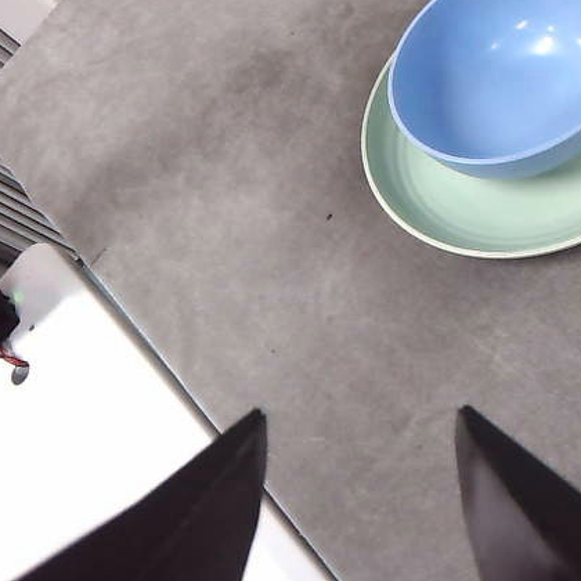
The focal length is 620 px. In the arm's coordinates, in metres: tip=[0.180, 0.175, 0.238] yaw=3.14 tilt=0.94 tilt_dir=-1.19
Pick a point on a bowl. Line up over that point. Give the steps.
Bowl: at (513, 65)
Going straight down, the gripper lands at: (565, 532)
Error right in the picture ~ 0.012 m (measured parallel to the ground, though from here the point appears left of the landing spot)
Error up in the picture ~ 0.270 m
Picture right, in the arm's axes = (cos(yaw), sin(yaw)) = (cos(3.14), sin(3.14)) = (-1.000, 0.002)
Picture up, in the arm's axes = (-sin(yaw), cos(yaw)) = (-0.002, -1.000)
Move = error right * picture right + error up * picture up = 0.012 * (-1.000, 0.002) + 0.270 * (-0.002, -1.000) = (-0.013, -0.270) m
New position = tip + move = (0.180, 0.175) + (-0.013, -0.270) = (0.167, -0.095) m
Length of the move = sqrt((-0.013)**2 + (-0.270)**2) = 0.270 m
Already lined up (within 0.02 m)? 0.270 >= 0.02, so no
